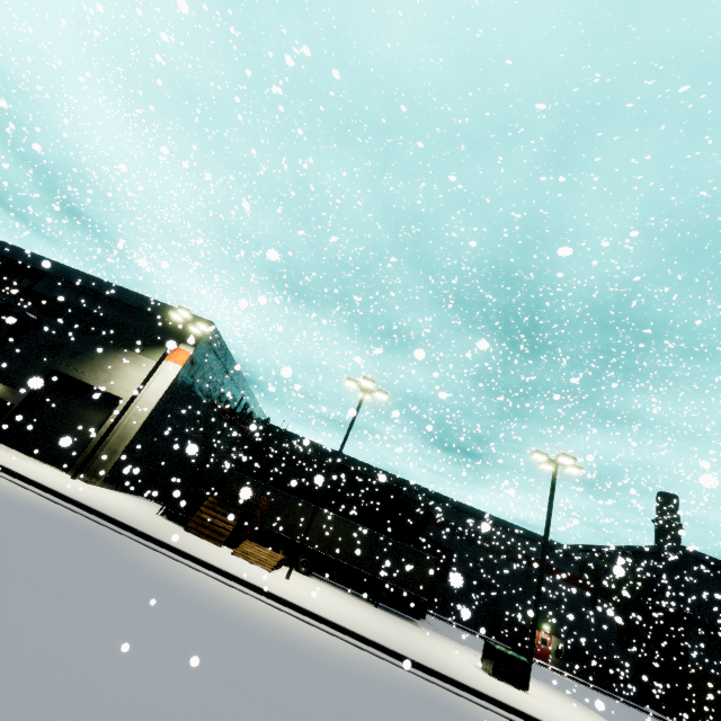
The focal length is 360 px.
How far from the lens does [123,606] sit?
6.52 m

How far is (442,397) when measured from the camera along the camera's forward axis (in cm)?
692

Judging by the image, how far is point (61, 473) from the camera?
57.0 ft

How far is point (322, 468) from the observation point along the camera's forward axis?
3300cm

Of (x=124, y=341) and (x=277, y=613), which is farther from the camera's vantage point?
(x=124, y=341)

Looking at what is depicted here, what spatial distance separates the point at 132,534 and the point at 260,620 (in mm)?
5942

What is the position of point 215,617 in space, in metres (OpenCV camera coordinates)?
(-3.23, 5.75, 8.05)

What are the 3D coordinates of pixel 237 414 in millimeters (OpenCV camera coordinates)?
(-11142, 4833, 32562)

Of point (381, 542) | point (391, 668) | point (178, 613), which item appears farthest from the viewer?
point (381, 542)

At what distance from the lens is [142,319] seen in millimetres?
23328

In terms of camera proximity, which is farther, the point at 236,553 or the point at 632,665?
the point at 632,665

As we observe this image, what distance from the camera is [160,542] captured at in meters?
12.2

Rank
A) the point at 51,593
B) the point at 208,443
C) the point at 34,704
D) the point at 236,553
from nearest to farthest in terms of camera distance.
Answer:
1. the point at 34,704
2. the point at 51,593
3. the point at 236,553
4. the point at 208,443

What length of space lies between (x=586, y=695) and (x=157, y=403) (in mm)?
34855

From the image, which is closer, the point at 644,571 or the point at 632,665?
the point at 632,665

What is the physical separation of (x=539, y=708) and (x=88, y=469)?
883 inches

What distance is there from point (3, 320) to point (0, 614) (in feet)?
84.2

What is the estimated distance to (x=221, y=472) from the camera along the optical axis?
3462 centimetres

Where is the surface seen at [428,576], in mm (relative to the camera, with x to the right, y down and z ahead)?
(4452, 14091, 23547)

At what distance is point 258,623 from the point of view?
29.5 feet

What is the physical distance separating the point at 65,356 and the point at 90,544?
17.3 m

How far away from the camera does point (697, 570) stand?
1535 inches

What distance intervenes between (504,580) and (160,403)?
36973 mm
